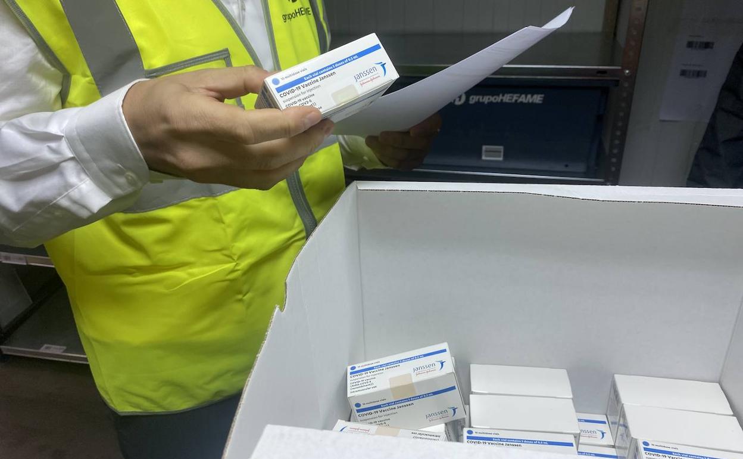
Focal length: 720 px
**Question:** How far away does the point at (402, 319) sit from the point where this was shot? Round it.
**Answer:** About 79 centimetres

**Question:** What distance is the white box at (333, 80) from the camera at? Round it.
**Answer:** About 51 centimetres

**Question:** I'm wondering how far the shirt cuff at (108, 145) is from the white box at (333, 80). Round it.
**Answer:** About 18 centimetres

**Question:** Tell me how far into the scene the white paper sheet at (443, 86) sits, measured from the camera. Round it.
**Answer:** About 60 centimetres

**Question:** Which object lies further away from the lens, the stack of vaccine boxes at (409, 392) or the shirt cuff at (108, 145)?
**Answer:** The stack of vaccine boxes

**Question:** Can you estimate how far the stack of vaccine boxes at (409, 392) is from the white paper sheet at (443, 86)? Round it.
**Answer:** About 30 centimetres

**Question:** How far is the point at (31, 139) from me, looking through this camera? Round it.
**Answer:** About 55 centimetres

